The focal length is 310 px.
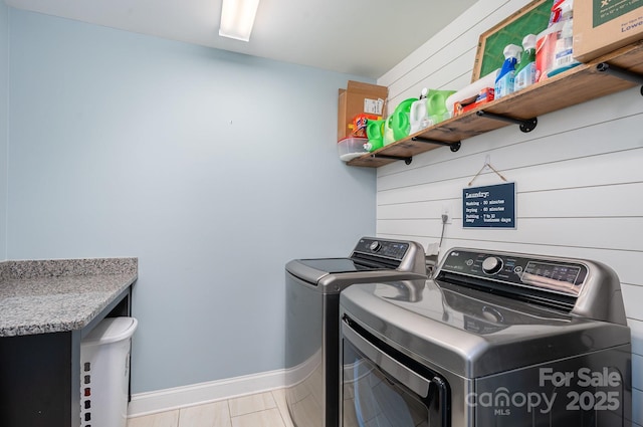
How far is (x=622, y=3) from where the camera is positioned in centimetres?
80

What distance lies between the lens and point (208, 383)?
2.07m

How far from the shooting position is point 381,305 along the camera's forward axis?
3.28ft

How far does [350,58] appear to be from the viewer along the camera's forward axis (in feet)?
7.36

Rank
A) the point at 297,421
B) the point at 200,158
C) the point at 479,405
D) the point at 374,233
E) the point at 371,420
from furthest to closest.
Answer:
the point at 374,233
the point at 200,158
the point at 297,421
the point at 371,420
the point at 479,405

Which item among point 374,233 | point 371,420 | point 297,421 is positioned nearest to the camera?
point 371,420

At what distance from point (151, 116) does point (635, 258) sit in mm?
2437

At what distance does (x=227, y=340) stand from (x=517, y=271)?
180 centimetres

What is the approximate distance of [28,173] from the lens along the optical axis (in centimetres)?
177

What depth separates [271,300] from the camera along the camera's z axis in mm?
2219

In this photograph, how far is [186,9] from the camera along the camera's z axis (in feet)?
5.68

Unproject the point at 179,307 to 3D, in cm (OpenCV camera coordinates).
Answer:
(-92, 61, 202)

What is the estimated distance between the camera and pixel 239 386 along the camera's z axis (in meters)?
2.13

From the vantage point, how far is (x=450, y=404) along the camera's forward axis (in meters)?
0.72

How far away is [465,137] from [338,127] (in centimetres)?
103

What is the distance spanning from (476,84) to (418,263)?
3.06ft

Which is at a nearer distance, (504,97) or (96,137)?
(504,97)

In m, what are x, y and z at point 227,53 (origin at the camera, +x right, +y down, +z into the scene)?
(-0.65, -1.10, 2.15)

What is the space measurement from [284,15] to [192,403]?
247cm

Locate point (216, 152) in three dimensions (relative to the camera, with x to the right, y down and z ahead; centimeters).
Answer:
(-71, -42, 211)

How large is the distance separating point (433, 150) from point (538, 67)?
0.84m

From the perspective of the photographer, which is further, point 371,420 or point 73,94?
point 73,94

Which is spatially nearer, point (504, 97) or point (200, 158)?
point (504, 97)
